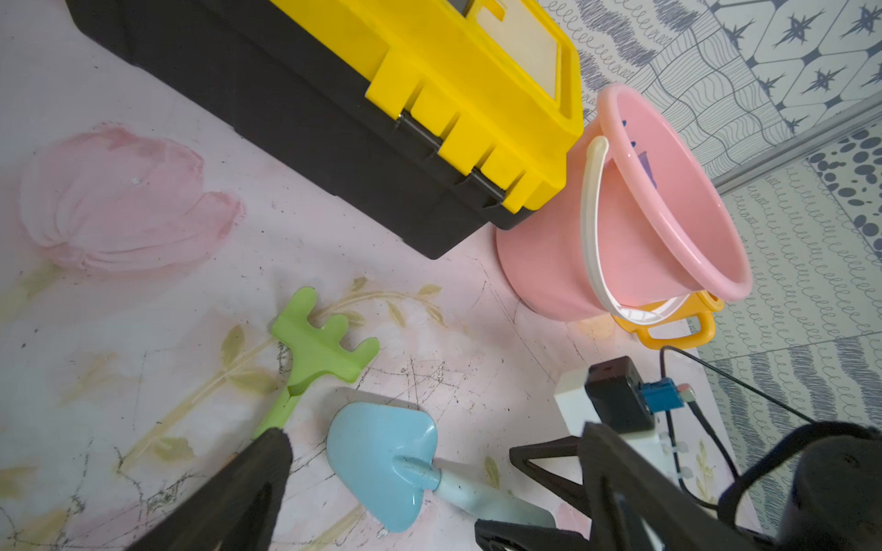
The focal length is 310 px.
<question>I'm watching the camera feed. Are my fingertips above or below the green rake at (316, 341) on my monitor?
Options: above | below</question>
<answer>below</answer>
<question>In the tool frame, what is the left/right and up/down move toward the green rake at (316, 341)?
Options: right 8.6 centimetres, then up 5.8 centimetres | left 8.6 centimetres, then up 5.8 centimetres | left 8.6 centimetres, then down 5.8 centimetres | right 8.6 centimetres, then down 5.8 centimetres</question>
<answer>left 8.6 centimetres, then down 5.8 centimetres</answer>
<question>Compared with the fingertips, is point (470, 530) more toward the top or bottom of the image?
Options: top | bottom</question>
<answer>bottom</answer>
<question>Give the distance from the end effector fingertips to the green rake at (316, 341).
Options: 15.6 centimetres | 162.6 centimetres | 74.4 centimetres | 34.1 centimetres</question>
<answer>15.6 centimetres</answer>
